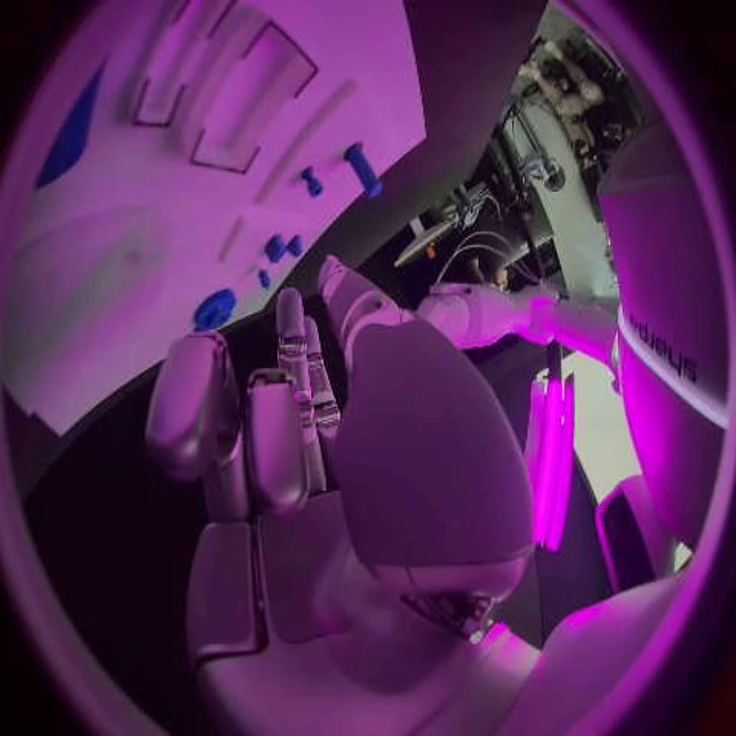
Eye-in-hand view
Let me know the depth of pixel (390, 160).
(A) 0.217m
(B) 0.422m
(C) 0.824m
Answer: A
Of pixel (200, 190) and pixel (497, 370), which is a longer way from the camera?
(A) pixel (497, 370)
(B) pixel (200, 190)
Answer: A
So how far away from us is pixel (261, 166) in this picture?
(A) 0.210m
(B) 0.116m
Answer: B
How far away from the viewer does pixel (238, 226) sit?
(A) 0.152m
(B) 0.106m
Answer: A
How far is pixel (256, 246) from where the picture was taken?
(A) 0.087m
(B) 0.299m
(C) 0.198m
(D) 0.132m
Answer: C
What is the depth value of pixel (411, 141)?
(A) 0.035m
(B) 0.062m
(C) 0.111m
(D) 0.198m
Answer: D
